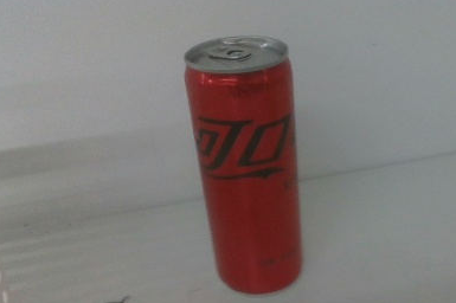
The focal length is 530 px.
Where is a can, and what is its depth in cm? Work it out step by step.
Pixel: (245, 165)
Edges: (200, 169), (296, 161)
Size in pixels = sqrt((296 - 200)^2 + (169 - 161)^2) = 96 px
Actual size ≈ 5.1 cm
Depth = focal length * actual size / size in pixels = 530 * 5.1 / 96 = 28.2 cm
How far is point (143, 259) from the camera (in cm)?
37.4
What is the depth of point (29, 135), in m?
0.40
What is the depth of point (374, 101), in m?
0.45
